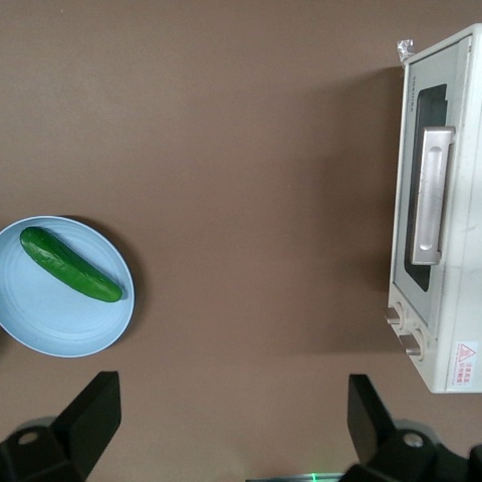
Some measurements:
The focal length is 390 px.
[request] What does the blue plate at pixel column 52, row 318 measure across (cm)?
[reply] 22.7 cm
